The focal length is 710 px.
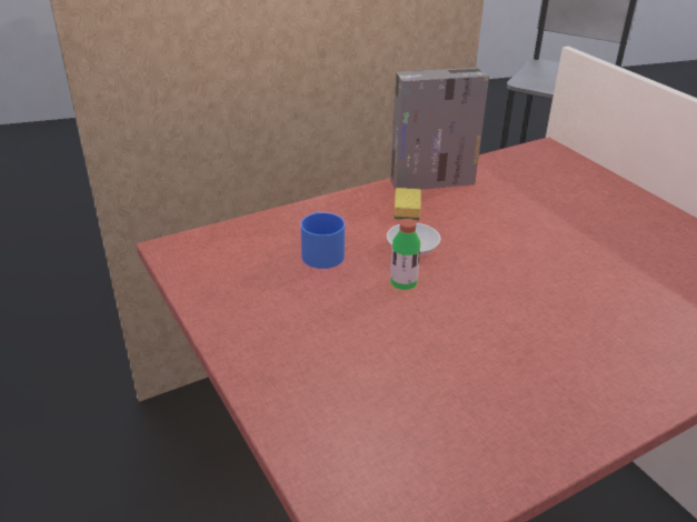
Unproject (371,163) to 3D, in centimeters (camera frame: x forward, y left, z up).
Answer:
(211.1, -7.0, 29.1)

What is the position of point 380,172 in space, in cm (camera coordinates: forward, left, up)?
(214.6, -9.8, 26.9)

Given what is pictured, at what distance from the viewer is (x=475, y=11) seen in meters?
2.015

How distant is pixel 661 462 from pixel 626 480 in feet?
0.356

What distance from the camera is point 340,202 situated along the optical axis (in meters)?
1.589

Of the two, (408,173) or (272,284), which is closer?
(272,284)

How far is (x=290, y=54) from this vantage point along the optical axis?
1.798m

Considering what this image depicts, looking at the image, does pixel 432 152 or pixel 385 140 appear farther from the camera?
pixel 385 140

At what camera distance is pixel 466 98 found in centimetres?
153.6

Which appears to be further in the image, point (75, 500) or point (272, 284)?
point (75, 500)

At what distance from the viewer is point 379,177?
2153mm

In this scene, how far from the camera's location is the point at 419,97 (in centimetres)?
151.1

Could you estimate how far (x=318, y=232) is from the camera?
1425 millimetres

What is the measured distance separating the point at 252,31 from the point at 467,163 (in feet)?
2.004

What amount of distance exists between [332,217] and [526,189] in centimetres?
52.3

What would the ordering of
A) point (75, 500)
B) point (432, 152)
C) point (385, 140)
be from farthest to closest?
point (385, 140) → point (75, 500) → point (432, 152)

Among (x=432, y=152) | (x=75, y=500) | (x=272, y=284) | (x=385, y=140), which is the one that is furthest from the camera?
(x=385, y=140)

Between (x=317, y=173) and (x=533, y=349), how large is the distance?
1014 mm

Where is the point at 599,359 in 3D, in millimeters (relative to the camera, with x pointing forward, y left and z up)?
(1171, -421, -165)

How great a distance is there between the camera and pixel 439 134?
1573mm

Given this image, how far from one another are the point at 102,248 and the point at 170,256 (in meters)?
1.525

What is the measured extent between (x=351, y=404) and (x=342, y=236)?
38.9cm

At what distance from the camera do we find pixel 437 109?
5.039 feet
